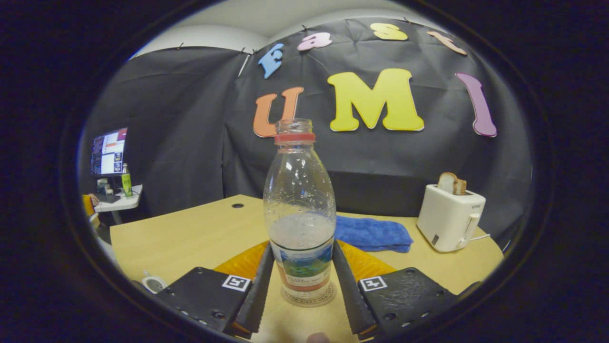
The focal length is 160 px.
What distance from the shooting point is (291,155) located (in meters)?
0.098

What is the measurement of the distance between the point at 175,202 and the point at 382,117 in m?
1.271

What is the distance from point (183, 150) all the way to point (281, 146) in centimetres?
103.8

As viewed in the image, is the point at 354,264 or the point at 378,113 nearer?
the point at 354,264

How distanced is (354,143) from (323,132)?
0.416 feet

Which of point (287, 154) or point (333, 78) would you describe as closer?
point (287, 154)

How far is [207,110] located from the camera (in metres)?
0.737

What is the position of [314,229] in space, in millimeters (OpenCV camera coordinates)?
(9, 32, 99)

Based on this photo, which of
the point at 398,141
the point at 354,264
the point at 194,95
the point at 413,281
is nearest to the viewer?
the point at 413,281

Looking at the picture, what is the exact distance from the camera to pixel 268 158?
2.249 feet

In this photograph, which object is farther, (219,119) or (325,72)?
(219,119)

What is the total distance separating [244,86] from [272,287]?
1024mm

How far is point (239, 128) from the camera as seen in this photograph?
28.44 inches

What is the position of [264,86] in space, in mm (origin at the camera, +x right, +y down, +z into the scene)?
(-202, -611, 670)

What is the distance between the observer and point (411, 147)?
15.04 inches

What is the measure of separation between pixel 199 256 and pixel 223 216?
251 millimetres

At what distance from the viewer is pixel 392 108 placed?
1.280 ft

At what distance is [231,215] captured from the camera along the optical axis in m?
0.515

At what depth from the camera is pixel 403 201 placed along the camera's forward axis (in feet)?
1.452

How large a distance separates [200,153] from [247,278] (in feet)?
3.144

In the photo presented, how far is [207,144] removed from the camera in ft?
2.528

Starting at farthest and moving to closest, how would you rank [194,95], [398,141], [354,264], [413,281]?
[194,95]
[398,141]
[354,264]
[413,281]

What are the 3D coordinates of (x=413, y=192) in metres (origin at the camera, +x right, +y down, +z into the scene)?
(0.362, 0.020, 0.413)
